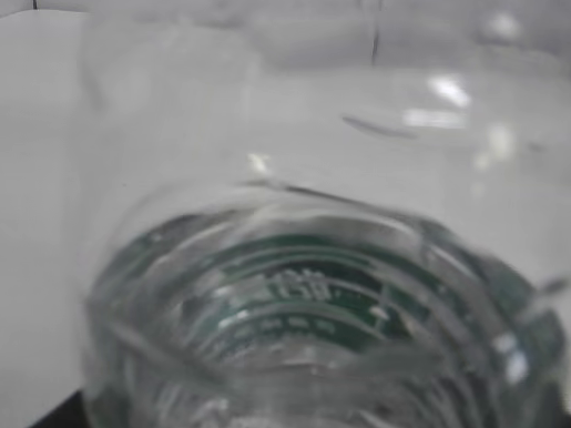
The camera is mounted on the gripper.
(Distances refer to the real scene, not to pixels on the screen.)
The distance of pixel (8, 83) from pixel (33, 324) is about 28.2 cm.
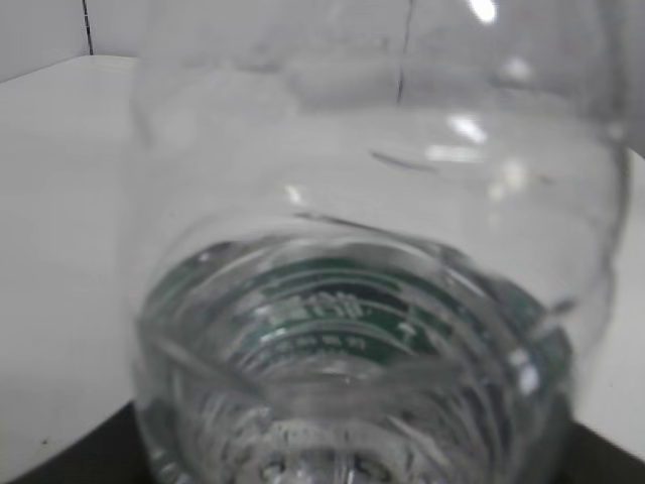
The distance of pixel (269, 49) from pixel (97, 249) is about 41.9 cm.
